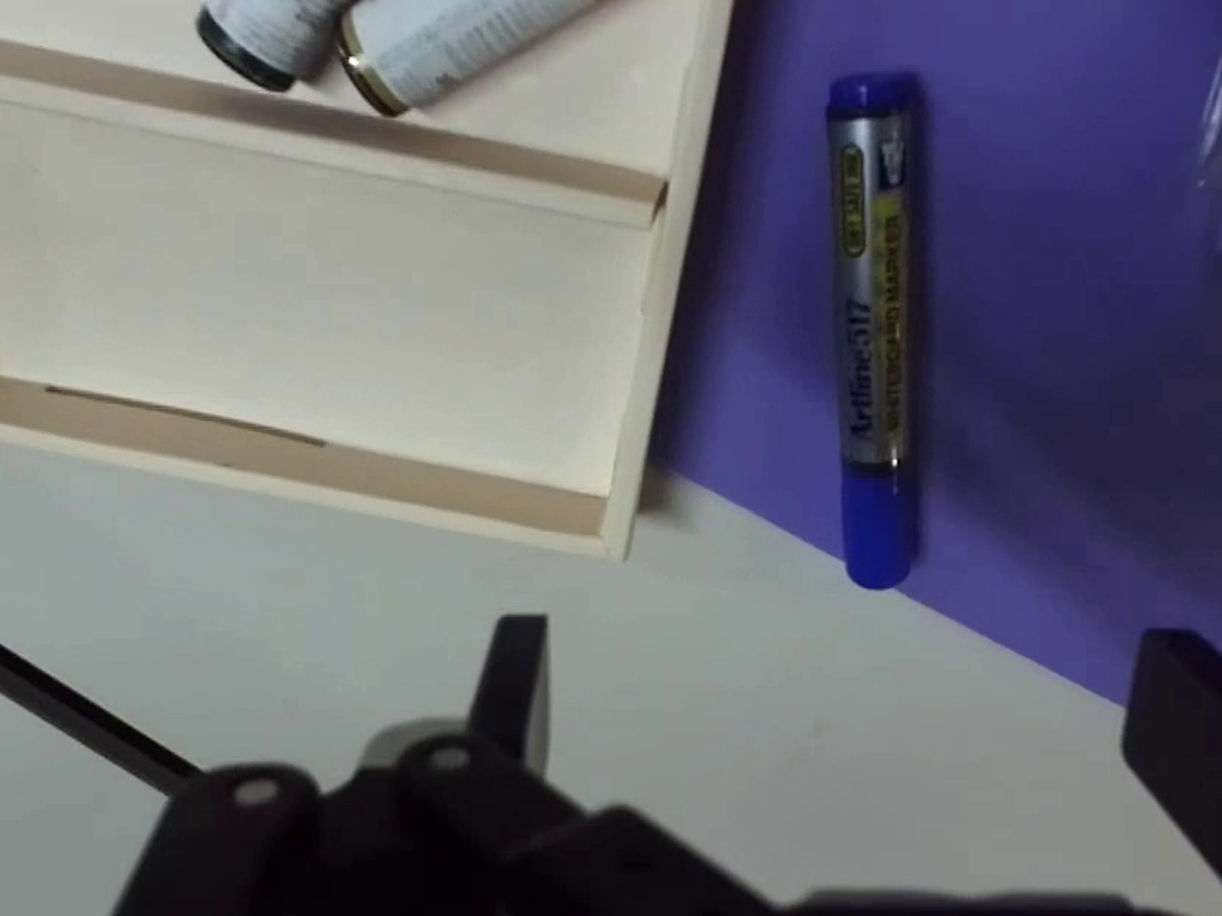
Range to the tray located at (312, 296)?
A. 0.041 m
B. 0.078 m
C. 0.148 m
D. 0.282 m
D
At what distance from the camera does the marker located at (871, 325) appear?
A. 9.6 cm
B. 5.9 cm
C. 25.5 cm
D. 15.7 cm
C
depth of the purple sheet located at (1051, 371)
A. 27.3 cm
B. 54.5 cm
A
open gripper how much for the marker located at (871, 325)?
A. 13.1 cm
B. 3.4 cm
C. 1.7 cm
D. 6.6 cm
C
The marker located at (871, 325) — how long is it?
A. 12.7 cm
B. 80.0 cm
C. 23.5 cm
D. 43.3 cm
A
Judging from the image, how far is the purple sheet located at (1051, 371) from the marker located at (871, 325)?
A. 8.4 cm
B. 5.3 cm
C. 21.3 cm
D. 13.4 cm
B
